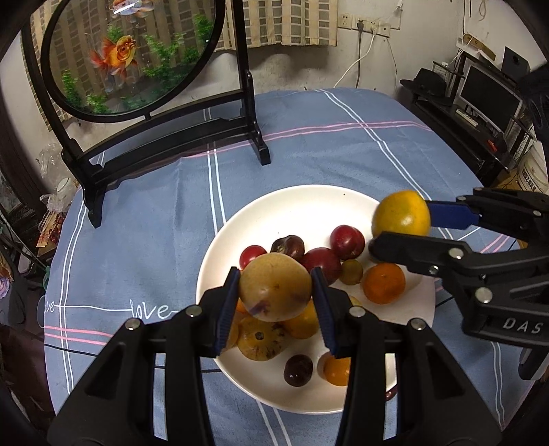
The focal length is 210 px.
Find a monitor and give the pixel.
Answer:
[487,93]

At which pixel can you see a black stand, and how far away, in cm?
[165,144], 32.3 cm

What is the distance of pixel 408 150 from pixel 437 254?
353 mm

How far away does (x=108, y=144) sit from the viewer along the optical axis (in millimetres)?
263

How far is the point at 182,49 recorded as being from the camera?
0.688ft

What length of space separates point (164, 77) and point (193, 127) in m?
0.108

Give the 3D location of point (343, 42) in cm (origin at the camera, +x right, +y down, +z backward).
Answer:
(33.7, -85.3, -71.6)

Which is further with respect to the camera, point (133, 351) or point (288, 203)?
point (288, 203)

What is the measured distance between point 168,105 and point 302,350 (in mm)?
1050

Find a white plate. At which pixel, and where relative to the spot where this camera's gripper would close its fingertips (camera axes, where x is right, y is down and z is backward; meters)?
(292, 206), offset (0.022, -0.049, -0.129)

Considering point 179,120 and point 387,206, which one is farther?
point 179,120

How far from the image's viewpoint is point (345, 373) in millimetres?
137

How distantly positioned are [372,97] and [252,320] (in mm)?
594

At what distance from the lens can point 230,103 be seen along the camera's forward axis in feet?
1.556

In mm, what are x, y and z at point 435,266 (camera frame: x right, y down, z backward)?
(71, 22, -71)

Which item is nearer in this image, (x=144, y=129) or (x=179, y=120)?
(x=144, y=129)

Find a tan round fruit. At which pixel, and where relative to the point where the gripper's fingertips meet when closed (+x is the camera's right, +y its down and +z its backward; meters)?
(275, 286), offset (0.001, 0.000, 0.030)

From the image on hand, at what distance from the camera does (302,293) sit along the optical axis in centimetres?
10.4

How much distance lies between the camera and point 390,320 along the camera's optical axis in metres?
0.185

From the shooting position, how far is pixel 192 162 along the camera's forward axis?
35.5 cm

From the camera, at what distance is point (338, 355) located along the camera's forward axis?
2.54 inches
